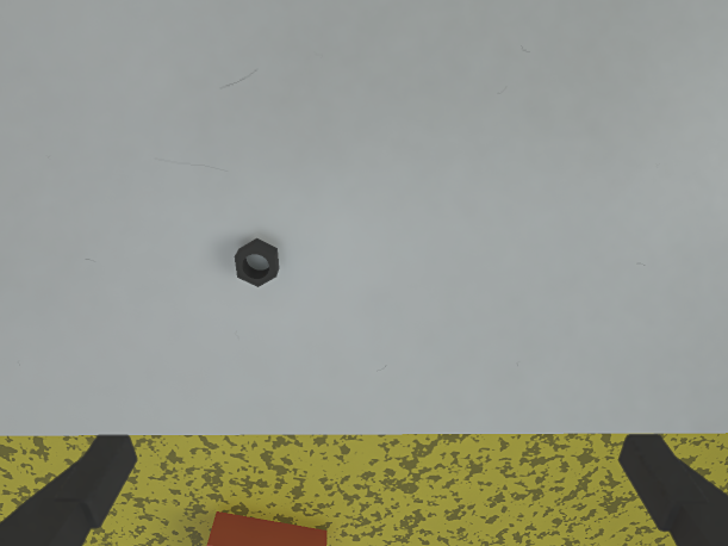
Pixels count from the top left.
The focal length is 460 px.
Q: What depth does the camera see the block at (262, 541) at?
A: roughly 0.250 m
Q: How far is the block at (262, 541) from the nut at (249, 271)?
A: roughly 0.160 m
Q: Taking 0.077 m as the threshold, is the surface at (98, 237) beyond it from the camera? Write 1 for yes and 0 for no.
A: 1
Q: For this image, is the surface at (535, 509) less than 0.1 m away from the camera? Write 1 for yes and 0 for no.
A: 0
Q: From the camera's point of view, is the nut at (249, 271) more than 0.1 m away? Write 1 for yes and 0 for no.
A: 1
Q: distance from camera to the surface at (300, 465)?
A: roughly 0.245 m
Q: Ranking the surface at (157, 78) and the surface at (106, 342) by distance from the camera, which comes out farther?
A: the surface at (106, 342)
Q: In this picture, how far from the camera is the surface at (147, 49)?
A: roughly 0.158 m
